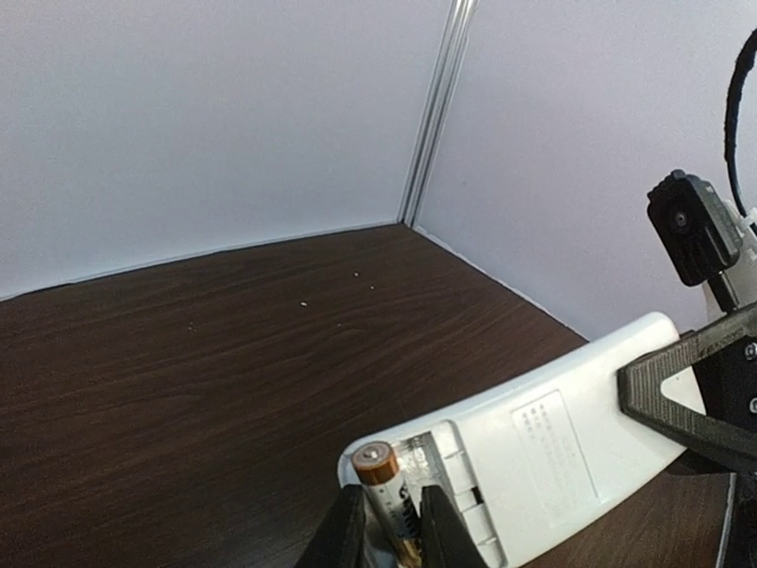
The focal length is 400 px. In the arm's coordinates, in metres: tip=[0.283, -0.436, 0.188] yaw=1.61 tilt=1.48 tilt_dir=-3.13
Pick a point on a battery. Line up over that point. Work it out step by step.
Battery: at (374, 460)
Going straight down, the gripper lands at: (393, 501)
Gap right in the picture ~ -0.008 m
Gap up in the picture ~ 0.001 m
Picture right, in the arm's axes = (cos(yaw), sin(yaw)) = (cos(1.61), sin(1.61)) = (-0.039, 0.999)
Picture up, in the arm's axes = (-sin(yaw), cos(yaw)) = (-0.999, -0.039)
Move = gap right * picture right + gap up * picture up = -0.008 * (-0.039, 0.999) + 0.001 * (-0.999, -0.039) = (-0.001, -0.008) m
New position = tip + move = (0.283, -0.436) + (-0.001, -0.008) = (0.282, -0.444) m
Length of the move = sqrt((-0.001)**2 + (-0.008)**2) = 0.008 m
Lined up before the move (within 0.02 m)? 0.008 < 0.02, so yes
